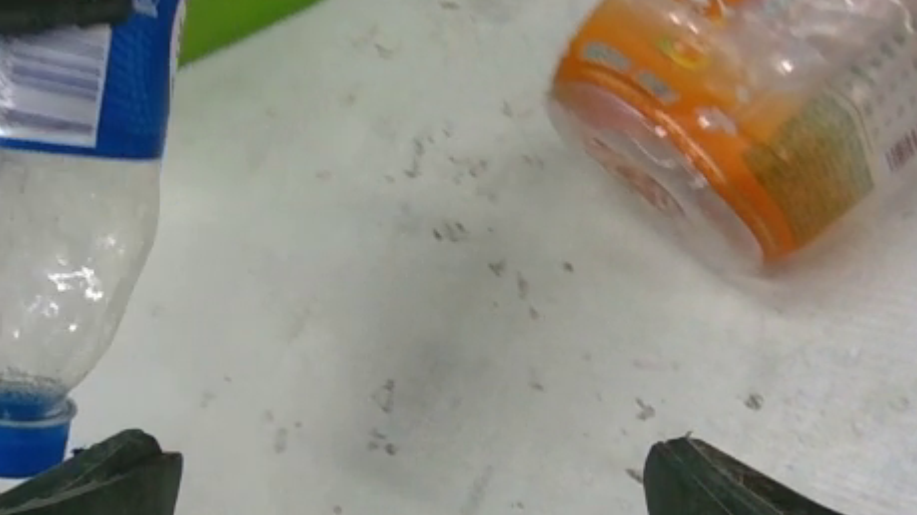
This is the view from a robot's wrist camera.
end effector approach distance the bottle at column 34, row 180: 8.9 cm.
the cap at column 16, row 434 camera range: 23.9 cm.
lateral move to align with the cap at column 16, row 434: Left: 11.0 cm.
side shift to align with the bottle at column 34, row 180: Left: 9.5 cm.
